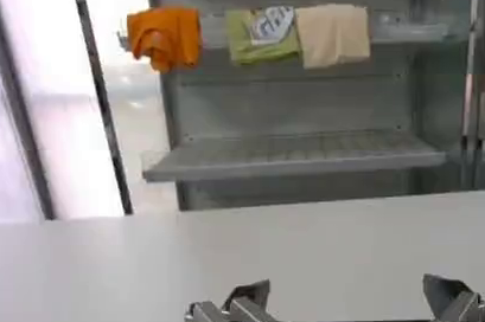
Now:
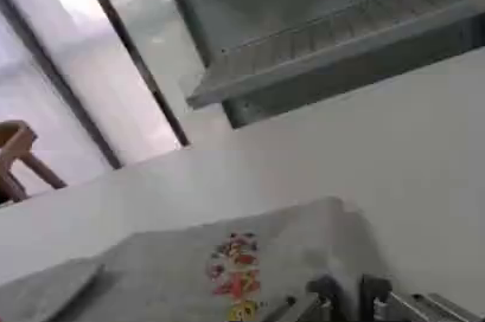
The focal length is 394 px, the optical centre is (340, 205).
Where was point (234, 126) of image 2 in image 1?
[181, 206]
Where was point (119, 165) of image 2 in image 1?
[52, 216]
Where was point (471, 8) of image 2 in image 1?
[404, 162]
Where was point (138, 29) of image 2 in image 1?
[119, 94]
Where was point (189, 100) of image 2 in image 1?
[145, 173]
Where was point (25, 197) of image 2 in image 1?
out of view
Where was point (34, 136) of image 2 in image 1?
out of view
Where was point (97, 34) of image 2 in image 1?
[79, 94]
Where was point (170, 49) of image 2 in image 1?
[143, 123]
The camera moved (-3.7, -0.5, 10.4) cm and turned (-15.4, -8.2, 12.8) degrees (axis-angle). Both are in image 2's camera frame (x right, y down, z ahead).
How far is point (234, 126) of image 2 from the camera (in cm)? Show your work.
Match in image 1: (181, 206)
Lens distortion: small
Corrected for the turn = (181, 206) rotated by (15.4, 8.2, -12.8) degrees = (233, 130)
Parallax in y = 130 - 126 = 4 px, too small to triangulate
Depth by eye ~ 145.6 cm
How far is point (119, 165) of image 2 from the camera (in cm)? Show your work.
Match in image 1: (52, 216)
Lens distortion: small
Corrected for the turn = (52, 216) rotated by (15.4, 8.2, -12.8) degrees = (126, 166)
Parallax in x = 126 - 119 = 7 px, too small to triangulate
Depth by eye ~ 182.8 cm
